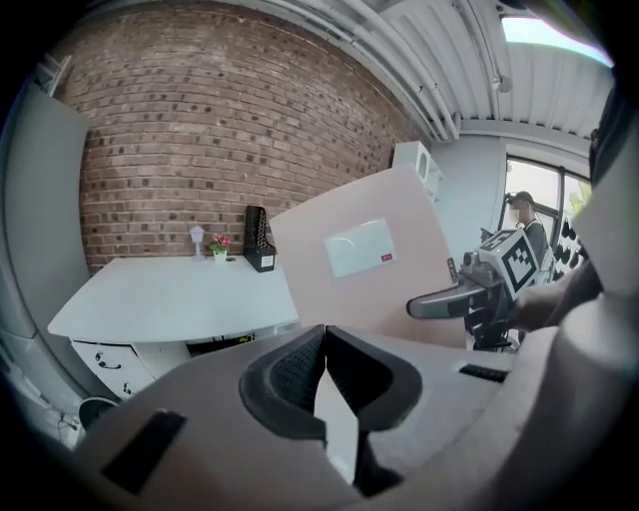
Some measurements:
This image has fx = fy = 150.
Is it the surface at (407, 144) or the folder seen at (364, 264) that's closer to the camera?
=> The folder seen at (364, 264)
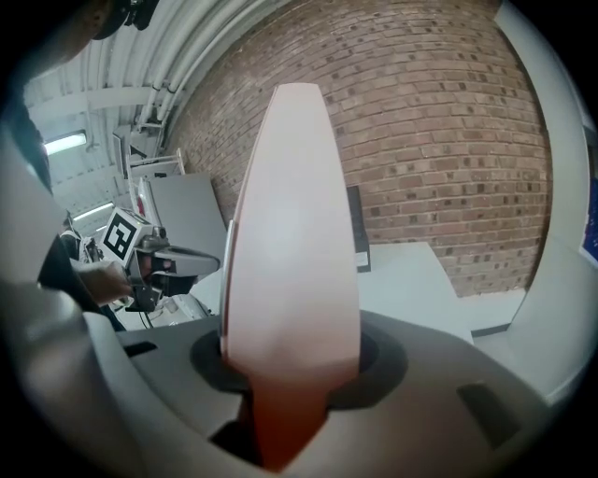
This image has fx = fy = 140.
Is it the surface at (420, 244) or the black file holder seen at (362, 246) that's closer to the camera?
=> The black file holder seen at (362, 246)
